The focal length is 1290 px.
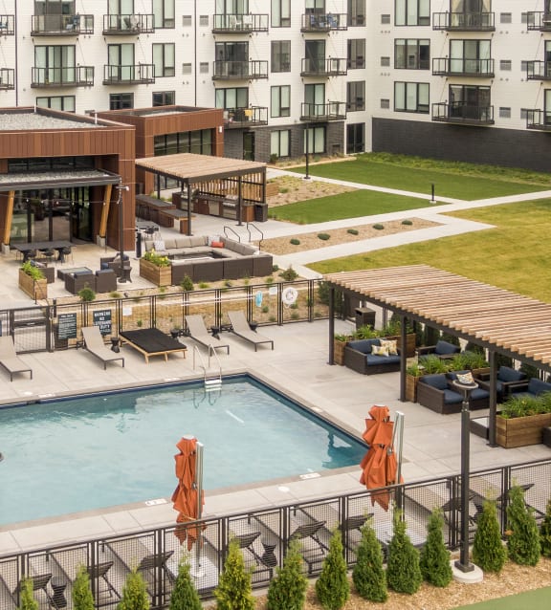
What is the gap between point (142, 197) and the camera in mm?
55469

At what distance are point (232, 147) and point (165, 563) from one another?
51965 mm

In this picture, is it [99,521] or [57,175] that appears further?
[57,175]

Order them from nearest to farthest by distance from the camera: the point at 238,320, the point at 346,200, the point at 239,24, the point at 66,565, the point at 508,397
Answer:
the point at 66,565 < the point at 508,397 < the point at 238,320 < the point at 346,200 < the point at 239,24

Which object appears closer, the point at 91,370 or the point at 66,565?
the point at 66,565

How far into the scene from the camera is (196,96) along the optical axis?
229 ft

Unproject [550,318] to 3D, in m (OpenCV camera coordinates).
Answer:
(6.44, 0.32, 30.23)

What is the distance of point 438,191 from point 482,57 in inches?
484

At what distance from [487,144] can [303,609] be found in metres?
53.7

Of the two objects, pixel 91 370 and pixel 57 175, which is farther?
pixel 57 175

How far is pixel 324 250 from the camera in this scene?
49.1 meters

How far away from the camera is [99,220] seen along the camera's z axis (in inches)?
1937

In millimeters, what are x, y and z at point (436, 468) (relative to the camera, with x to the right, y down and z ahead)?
(3411, 3452, 27328)

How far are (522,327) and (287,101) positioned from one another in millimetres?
46324

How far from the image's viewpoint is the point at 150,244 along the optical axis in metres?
47.8

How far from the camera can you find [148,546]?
2100cm

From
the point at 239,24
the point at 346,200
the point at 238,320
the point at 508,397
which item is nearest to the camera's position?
the point at 508,397

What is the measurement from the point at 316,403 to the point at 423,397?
8.69 feet

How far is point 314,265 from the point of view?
46656 mm

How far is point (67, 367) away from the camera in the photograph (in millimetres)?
34938

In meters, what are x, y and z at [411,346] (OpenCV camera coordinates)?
(3.74, 1.14, 35.47)

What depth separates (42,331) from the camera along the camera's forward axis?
3678 centimetres

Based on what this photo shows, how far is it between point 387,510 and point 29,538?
259 inches
